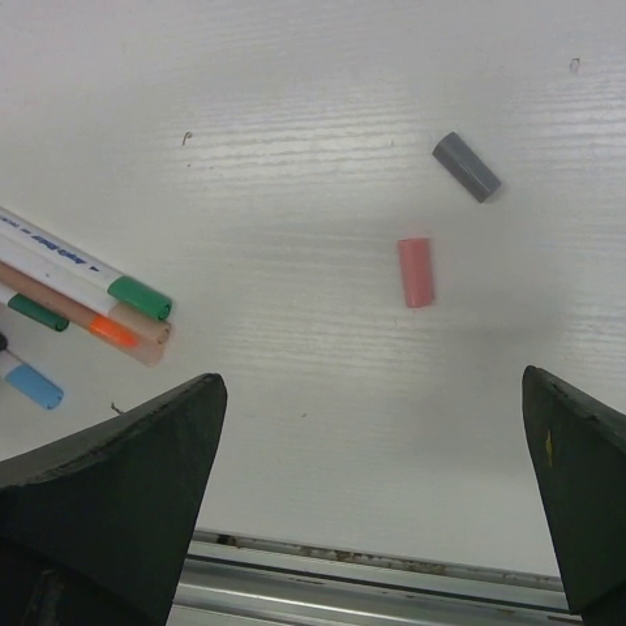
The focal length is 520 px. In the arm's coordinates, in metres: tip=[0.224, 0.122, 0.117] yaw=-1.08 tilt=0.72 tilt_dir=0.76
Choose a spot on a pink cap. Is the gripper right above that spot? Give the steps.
Pink cap: at (415, 251)
Going straight down, the gripper lands at: (426, 320)
Offset right in the image ≈ -0.005 m
Offset up in the image ≈ 0.032 m
Image right, in the arm's axes = (cos(yaw), sin(yaw)) = (cos(-1.08), sin(-1.08)) = (0.471, -0.882)
Image up, in the arm's axes = (-sin(yaw), cos(yaw)) = (0.882, 0.471)
Move = offset right × image right + offset up × image up = -0.005 × (0.471, -0.882) + 0.032 × (0.882, 0.471) = (0.026, 0.019) m
Target = tip + move = (0.224, 0.122) + (0.026, 0.019) = (0.250, 0.141) m
Distance to move = √(0.026² + 0.019²) = 0.032 m
Lined up (within 0.02 m)? 0.032 ≥ 0.02, so no
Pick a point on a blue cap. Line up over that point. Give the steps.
Blue cap: at (24, 377)
Going straight down, the gripper lands at: (426, 320)
Offset right in the image ≈ -0.237 m
Offset up in the image ≈ -0.041 m
Image right, in the arm's axes = (cos(yaw), sin(yaw)) = (cos(-1.08), sin(-1.08)) = (0.471, -0.882)
Image up, in the arm's axes = (-sin(yaw), cos(yaw)) = (0.882, 0.471)
Move = offset right × image right + offset up × image up = -0.237 × (0.471, -0.882) + (-0.041) × (0.882, 0.471) = (-0.148, 0.190) m
Target = tip + move = (0.224, 0.122) + (-0.148, 0.190) = (0.076, 0.312) m
Distance to move = √((-0.148)² + 0.190²) = 0.241 m
Lined up before the move (within 0.02 m)? 0.241 ≥ 0.02, so no
